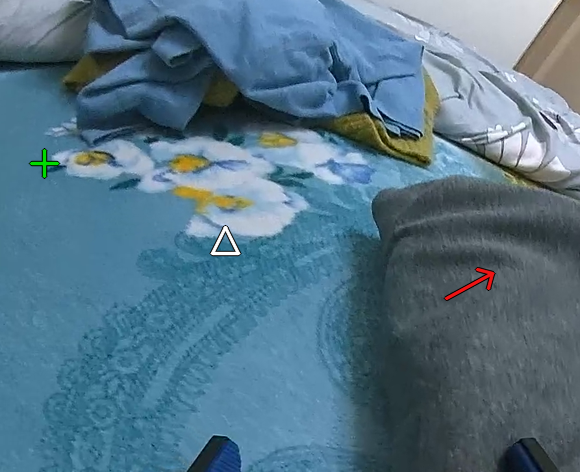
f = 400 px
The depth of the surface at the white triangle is 8.1 inches.
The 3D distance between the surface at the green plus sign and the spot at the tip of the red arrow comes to 10.1 inches.
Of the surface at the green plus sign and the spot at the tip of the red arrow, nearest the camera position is the spot at the tip of the red arrow.
